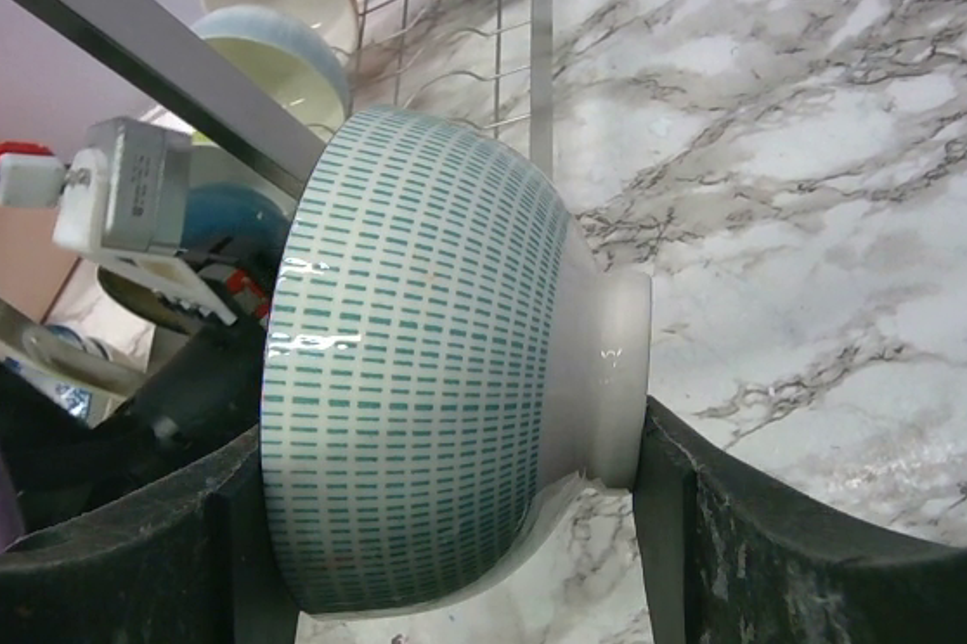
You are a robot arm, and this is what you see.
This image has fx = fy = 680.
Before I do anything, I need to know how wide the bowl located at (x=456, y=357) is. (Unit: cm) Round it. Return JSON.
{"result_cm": 7}
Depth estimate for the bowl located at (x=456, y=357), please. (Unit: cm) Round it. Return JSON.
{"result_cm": 11}
